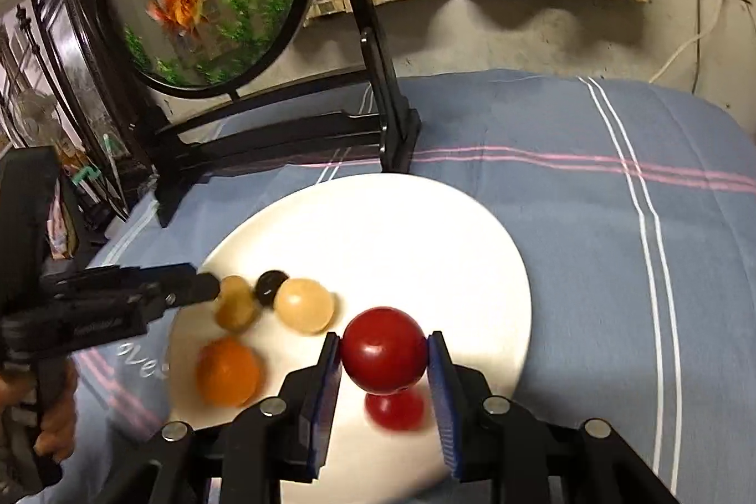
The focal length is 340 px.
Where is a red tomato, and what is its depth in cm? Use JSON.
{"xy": [383, 342], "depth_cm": 10.8}
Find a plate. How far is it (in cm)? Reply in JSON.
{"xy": [407, 242], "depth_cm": 25.1}
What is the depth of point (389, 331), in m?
0.109
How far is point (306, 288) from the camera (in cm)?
21.4
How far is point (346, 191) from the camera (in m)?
0.288
